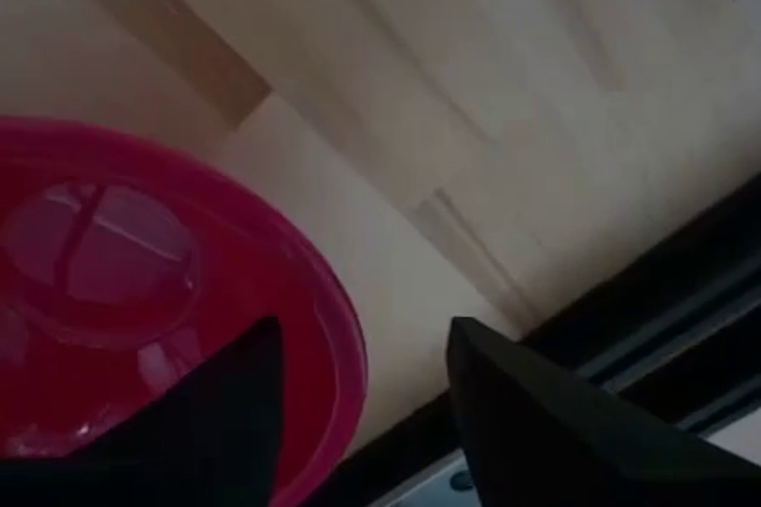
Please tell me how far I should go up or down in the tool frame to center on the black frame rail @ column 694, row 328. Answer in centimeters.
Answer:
You'd move 2.7 cm down.
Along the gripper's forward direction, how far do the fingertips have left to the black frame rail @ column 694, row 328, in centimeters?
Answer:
That'd be 5.2 cm.
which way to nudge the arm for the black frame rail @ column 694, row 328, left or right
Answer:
Right, judging by the image.
